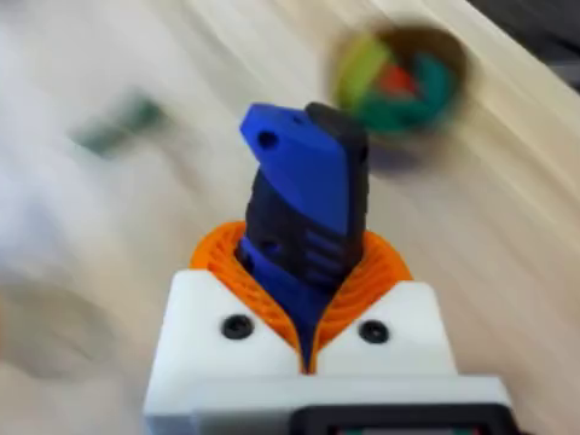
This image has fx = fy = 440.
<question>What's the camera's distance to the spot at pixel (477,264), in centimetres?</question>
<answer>Approximately 44.0 centimetres.</answer>
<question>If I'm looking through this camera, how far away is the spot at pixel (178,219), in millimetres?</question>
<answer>Approximately 489 millimetres.</answer>
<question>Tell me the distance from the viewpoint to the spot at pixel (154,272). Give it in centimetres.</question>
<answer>Approximately 47.2 centimetres.</answer>
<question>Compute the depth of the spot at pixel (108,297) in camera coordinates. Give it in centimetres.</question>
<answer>Approximately 46.9 centimetres.</answer>
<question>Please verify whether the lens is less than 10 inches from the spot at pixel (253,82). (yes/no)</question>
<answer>No.</answer>
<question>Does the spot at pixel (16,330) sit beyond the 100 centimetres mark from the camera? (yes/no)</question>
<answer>No.</answer>
